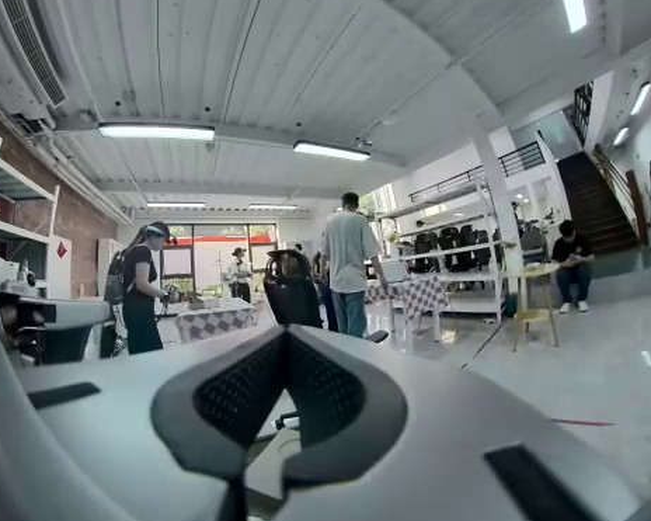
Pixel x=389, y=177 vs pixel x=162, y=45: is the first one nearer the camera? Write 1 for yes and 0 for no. 0
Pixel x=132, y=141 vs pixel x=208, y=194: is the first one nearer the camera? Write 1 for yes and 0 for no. 1
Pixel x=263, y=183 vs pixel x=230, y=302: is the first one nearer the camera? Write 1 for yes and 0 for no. 0
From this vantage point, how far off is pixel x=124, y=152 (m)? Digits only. 1.97
